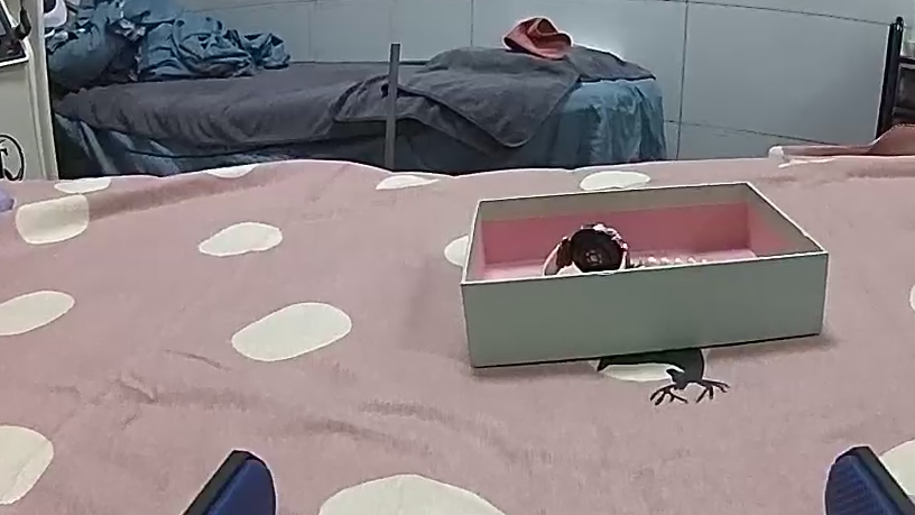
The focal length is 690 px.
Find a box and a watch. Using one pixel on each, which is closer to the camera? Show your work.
Box: at (645, 318), depth ≈ 36.3 cm
Watch: at (591, 250), depth ≈ 45.6 cm
Compare the depths: 36.3 < 45.6
Closer: box
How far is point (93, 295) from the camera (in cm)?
40.5
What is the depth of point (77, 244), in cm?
48.6
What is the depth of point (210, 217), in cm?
56.9
